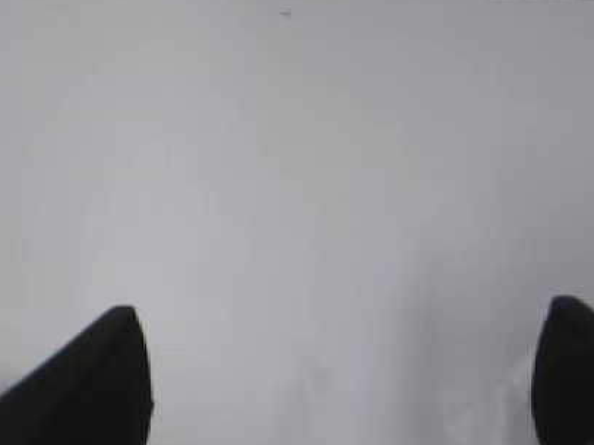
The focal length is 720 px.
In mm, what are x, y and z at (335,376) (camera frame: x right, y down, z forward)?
(20, 79, 367)

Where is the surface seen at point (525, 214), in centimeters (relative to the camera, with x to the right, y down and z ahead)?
(12.0, -0.4, 36.7)

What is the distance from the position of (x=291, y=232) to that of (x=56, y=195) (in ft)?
0.41

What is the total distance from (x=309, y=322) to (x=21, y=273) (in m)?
0.15

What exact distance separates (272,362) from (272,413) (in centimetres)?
2.6

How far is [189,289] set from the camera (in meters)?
0.38

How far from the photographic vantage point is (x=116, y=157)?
0.39 metres

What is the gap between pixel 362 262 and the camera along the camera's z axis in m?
0.37

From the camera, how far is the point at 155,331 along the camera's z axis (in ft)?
1.25

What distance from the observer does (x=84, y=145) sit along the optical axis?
38.8cm

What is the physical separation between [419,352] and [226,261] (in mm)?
110

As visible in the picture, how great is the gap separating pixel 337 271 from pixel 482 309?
77 millimetres

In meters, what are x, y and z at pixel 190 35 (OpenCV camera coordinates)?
(-0.058, -0.102, 0.397)

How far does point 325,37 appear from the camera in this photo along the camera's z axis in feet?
1.28

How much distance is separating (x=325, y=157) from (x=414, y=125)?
0.05 meters

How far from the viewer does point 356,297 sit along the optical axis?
370 millimetres

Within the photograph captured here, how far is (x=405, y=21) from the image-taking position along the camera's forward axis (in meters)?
0.39

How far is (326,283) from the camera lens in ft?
1.22
